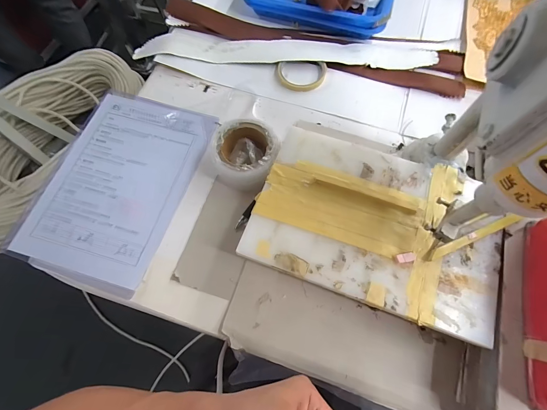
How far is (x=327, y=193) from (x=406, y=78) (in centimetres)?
30.1

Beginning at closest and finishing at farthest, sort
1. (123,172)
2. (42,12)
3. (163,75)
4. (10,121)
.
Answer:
(123,172), (163,75), (10,121), (42,12)

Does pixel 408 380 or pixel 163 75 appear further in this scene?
pixel 163 75

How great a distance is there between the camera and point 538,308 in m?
0.280

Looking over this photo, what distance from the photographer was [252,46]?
517 mm

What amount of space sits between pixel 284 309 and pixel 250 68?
420mm

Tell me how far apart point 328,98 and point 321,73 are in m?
0.058

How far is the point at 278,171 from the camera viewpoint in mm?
372

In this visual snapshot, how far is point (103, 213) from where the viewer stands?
1.368 ft

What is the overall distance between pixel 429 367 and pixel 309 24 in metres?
0.605

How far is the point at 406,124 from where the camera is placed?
46.6 cm

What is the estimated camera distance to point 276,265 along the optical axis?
12.88 inches

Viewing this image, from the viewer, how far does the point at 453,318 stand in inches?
11.77

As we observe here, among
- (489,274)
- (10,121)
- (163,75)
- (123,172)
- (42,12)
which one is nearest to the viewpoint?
(489,274)

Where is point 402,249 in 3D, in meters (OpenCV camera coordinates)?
(0.155, 0.054, 0.328)

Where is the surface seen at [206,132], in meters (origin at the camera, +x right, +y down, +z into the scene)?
(-0.114, -0.122, 0.466)

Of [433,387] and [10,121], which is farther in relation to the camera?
[10,121]

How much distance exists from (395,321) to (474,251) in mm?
131

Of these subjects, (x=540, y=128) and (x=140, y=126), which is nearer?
(x=540, y=128)

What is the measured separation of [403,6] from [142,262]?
689 mm

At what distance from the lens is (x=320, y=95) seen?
0.487 metres

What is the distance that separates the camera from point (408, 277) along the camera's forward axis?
31.7cm

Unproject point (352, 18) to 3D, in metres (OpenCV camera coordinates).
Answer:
(0.146, -0.345, 0.512)
